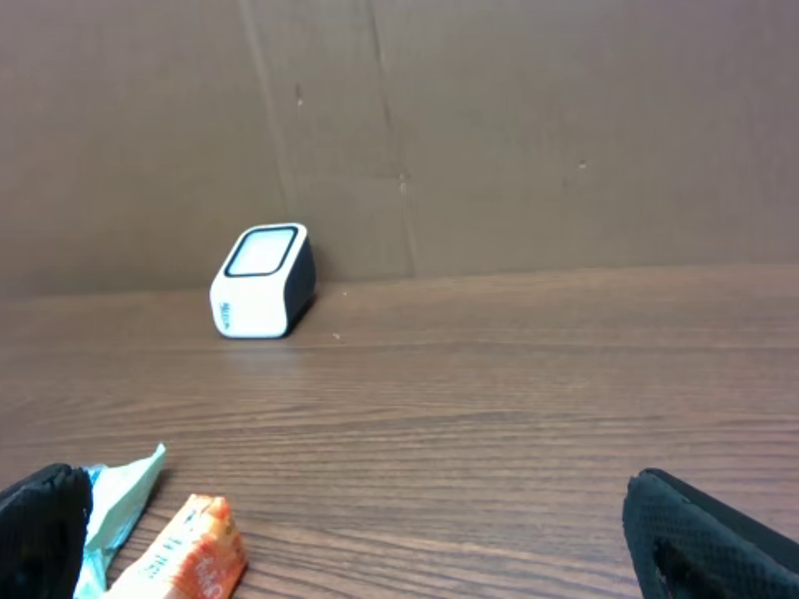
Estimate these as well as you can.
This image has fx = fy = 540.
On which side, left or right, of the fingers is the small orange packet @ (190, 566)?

left

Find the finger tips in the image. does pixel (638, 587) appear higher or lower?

lower

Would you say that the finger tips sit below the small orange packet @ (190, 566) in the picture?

no

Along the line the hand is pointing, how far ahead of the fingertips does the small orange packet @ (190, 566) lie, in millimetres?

115

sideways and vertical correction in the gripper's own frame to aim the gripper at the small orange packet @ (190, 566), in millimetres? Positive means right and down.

-89, 161

